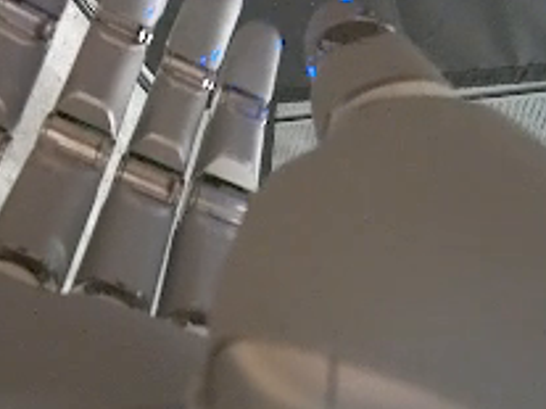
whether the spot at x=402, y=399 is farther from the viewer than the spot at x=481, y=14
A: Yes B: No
B
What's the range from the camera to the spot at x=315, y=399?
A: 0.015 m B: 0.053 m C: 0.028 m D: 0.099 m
B
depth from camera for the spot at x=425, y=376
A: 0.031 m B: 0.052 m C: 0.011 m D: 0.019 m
B
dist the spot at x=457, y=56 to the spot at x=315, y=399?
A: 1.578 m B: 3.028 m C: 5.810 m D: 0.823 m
D
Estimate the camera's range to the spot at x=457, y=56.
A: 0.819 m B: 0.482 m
A
